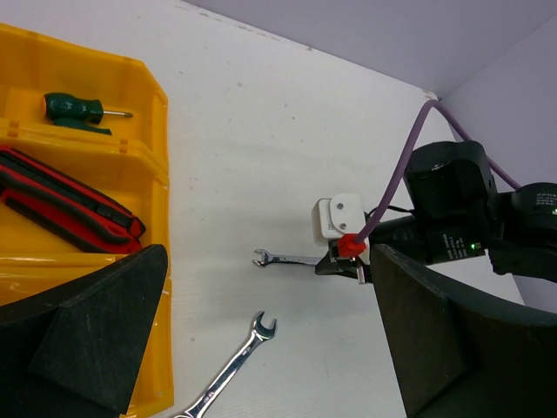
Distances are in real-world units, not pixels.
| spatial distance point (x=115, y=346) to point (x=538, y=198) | 32.6 centimeters. |
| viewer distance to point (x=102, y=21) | 47.3 centimeters. |
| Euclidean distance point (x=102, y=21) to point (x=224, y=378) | 50.0 centimeters. |
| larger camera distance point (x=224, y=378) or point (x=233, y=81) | Point (x=233, y=81). |
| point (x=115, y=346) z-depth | 10.5 centimeters. |
